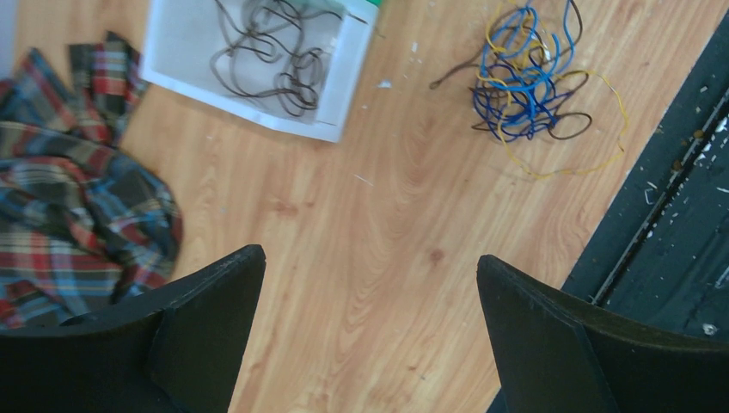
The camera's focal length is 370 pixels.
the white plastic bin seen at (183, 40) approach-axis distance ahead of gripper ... 0.260 metres.
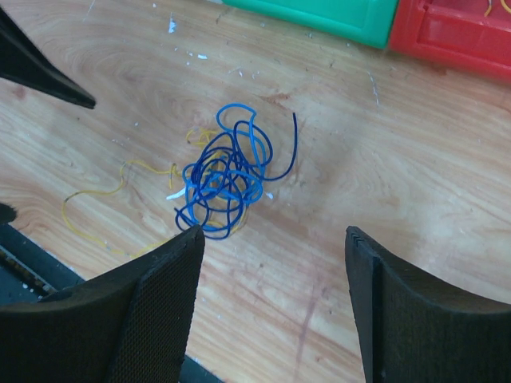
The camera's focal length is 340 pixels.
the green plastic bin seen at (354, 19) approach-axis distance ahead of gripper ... 0.126 metres.
